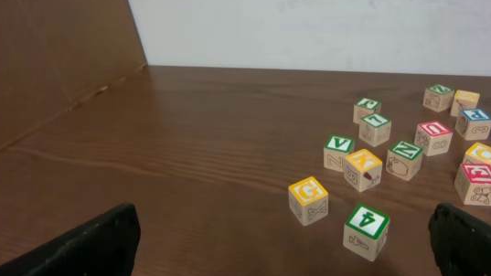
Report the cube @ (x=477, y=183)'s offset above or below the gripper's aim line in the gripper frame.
The up/down move of the end effector in its own frame that lines it up with the cube @ (x=477, y=183) is 11.2 centimetres down.
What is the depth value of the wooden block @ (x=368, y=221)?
Somewhere near 25.7 centimetres.
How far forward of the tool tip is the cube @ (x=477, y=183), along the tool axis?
The cube @ (x=477, y=183) is 15.6 centimetres ahead.
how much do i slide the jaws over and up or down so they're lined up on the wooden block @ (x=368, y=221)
Move 7.5 centimetres to the right and 12.3 centimetres down.
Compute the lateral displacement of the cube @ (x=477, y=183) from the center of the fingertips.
Around 18.9 centimetres to the right.
